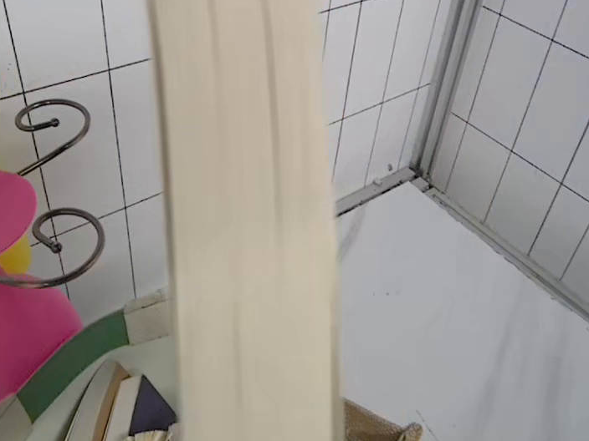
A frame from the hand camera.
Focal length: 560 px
Q: Report the depth value at pixel x=554, y=53.
A: 28.0 in
Q: What's the length of the vector from pixel x=554, y=53 to pixel x=577, y=248?
A: 9.8 in
Q: From the camera's point of view, how much farther is pixel x=530, y=316 than pixel x=66, y=204?
A: 7.5 in
Q: How big is the depth gap between pixel x=577, y=248 and pixel x=307, y=69?
A: 29.0 in
